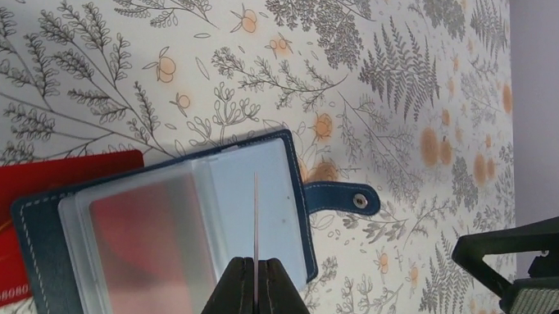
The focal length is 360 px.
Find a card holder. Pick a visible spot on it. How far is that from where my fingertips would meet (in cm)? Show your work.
Where the fingertips would meet: pixel (256, 277), depth: about 9.5 cm
Card holder: pixel (193, 188), depth: about 17.8 cm
Ahead = object depth - fingertip depth = 17.8 - 9.5 = 8.3 cm
Right of the fingertips: about -3.0 cm
Down from the fingertips: about -1.4 cm
Distance = sqrt(ahead^2 + right^2 + down^2) = sqrt(8.3^2 + (-3.0)^2 + (-1.4)^2) = 8.9 cm
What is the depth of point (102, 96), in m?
0.16
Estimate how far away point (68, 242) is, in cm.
13.8
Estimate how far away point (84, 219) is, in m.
0.14
